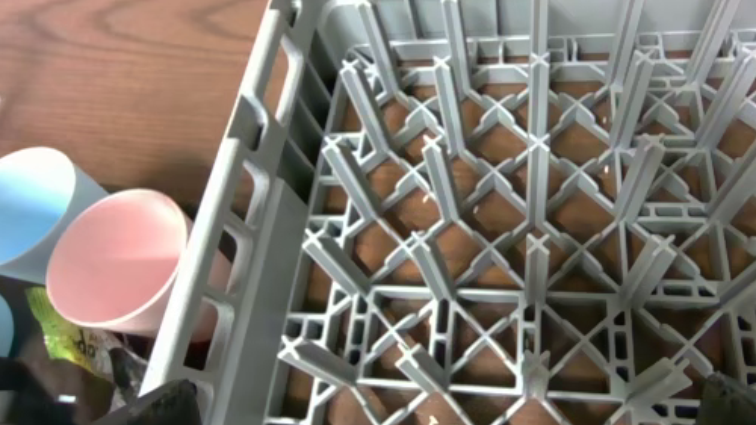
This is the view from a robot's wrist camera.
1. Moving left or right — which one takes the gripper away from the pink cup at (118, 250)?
right
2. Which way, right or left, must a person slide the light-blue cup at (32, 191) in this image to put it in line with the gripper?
right
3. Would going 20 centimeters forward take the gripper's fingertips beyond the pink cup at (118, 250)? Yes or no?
yes
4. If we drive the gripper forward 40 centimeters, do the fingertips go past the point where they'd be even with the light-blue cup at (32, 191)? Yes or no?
yes
